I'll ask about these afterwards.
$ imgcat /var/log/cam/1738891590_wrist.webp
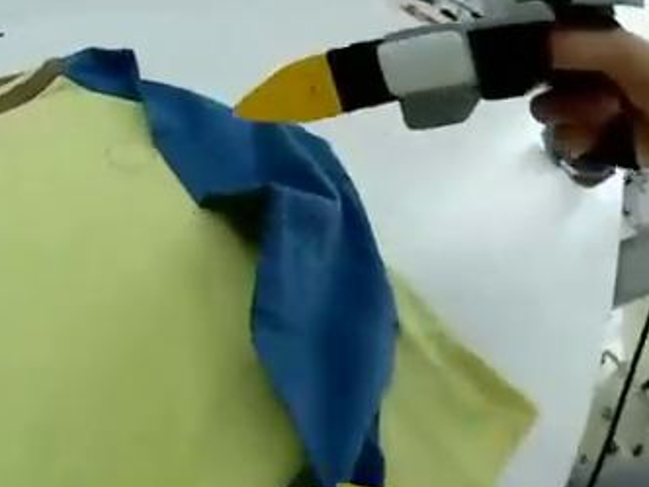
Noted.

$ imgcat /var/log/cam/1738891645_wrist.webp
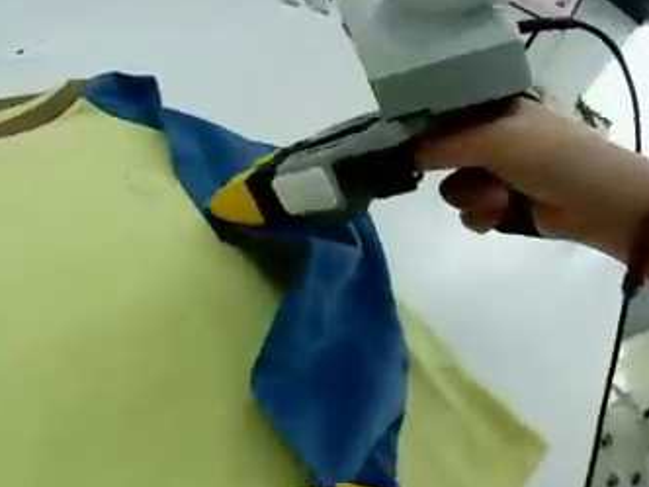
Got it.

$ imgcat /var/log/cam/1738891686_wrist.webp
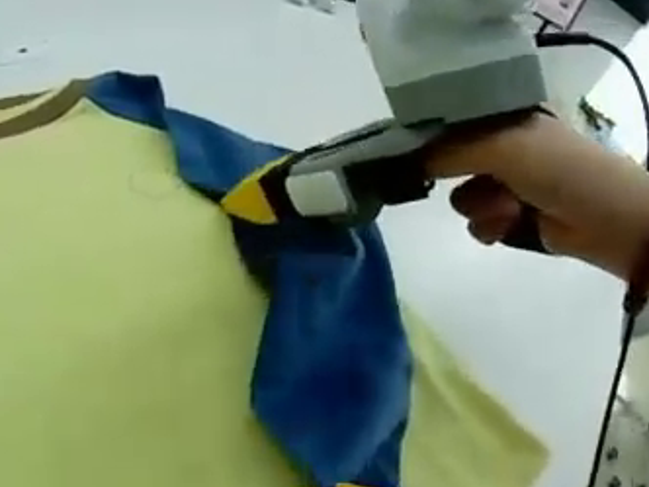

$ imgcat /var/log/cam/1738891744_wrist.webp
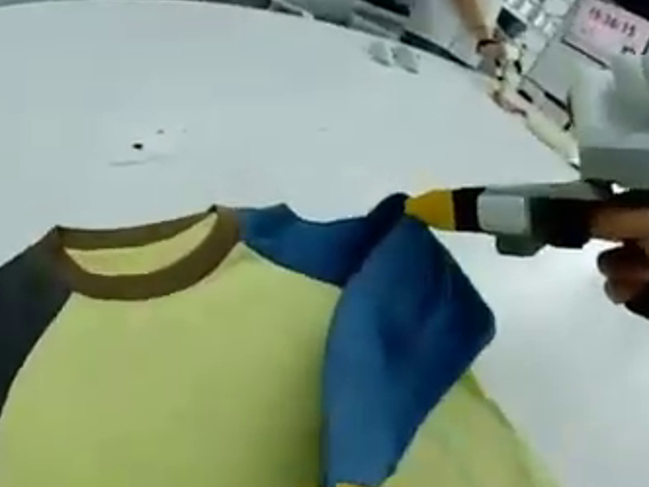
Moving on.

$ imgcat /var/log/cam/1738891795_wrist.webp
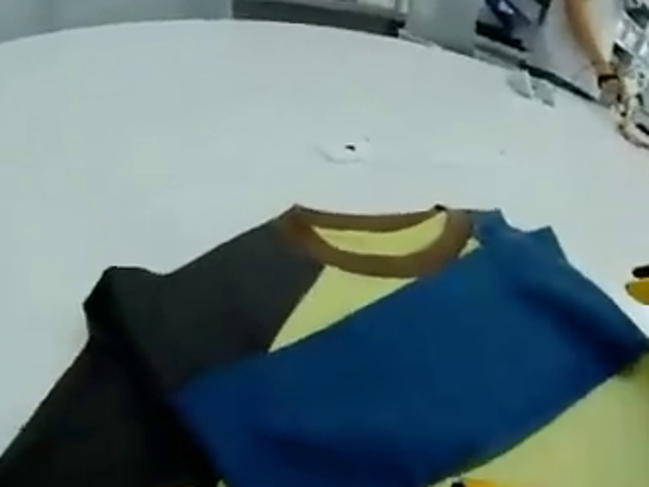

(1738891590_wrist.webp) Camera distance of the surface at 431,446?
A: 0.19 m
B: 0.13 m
A
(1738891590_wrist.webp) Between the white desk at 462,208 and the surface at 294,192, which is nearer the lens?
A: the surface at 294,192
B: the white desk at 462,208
A
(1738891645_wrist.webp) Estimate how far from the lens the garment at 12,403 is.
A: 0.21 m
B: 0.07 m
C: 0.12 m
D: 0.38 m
C
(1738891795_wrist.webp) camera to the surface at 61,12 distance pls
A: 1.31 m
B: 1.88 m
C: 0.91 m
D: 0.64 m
D
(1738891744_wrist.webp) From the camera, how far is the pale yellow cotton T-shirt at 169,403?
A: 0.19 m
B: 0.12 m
A
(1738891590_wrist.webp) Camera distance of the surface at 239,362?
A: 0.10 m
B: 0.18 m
B
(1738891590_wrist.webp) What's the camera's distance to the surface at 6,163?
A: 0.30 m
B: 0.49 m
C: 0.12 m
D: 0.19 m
D
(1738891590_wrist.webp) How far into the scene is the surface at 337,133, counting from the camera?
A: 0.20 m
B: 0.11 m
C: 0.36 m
C
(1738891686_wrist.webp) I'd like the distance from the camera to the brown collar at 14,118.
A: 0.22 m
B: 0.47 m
A
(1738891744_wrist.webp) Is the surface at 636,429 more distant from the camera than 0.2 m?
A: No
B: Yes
B
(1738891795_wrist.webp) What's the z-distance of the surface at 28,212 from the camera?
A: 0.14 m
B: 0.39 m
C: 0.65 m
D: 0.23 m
D
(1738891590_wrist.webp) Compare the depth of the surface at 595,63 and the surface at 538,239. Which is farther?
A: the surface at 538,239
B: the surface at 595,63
A
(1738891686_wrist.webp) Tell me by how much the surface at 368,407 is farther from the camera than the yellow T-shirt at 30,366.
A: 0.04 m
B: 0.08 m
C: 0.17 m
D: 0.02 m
A
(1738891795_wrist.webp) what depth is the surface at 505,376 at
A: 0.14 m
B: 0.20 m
B
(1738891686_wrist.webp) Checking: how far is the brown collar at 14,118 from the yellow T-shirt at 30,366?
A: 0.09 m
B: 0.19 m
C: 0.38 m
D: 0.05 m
B
